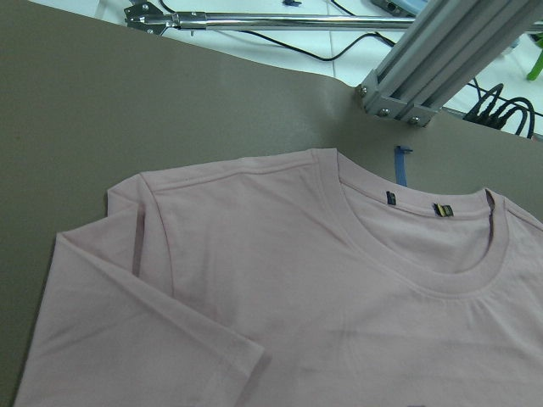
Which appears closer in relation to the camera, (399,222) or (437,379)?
(437,379)

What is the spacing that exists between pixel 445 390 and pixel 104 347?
21.5cm

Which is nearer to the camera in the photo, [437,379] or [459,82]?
[437,379]

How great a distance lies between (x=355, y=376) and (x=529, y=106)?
0.401m

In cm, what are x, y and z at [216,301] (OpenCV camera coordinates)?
(-3.3, 5.7, 23.4)

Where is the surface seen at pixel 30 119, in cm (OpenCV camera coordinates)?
(-14.9, -5.3, 24.3)

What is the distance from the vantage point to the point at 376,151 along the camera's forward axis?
335 mm

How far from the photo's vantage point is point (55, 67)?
0.265m

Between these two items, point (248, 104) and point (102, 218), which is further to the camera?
point (248, 104)

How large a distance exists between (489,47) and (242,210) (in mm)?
216

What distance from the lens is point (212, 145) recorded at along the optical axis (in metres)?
0.282

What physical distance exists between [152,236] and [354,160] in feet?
0.563

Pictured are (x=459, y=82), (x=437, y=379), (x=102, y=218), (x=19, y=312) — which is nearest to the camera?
(x=19, y=312)

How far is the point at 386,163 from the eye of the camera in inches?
13.11

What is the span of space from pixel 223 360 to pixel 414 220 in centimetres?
18.6

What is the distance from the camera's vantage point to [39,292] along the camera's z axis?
0.673 ft

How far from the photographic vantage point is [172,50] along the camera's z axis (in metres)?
0.306

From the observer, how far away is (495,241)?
337 mm

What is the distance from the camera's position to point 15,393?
183 mm

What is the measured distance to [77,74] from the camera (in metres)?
0.269

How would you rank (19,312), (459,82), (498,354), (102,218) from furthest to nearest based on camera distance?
(459,82), (498,354), (102,218), (19,312)

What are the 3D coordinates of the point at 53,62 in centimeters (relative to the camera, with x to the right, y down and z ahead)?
(-14.8, -9.7, 26.6)

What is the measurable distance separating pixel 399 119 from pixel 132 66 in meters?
0.228
